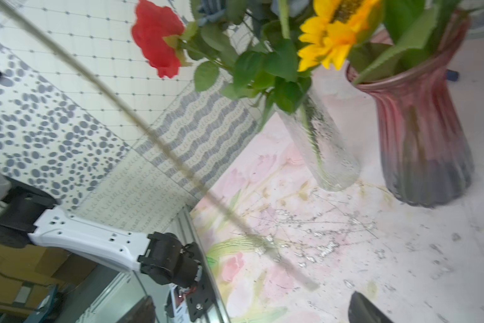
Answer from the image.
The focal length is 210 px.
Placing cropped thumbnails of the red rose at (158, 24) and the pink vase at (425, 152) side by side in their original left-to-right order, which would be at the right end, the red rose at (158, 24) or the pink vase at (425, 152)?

the pink vase

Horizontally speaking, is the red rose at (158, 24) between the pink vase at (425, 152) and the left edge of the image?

yes

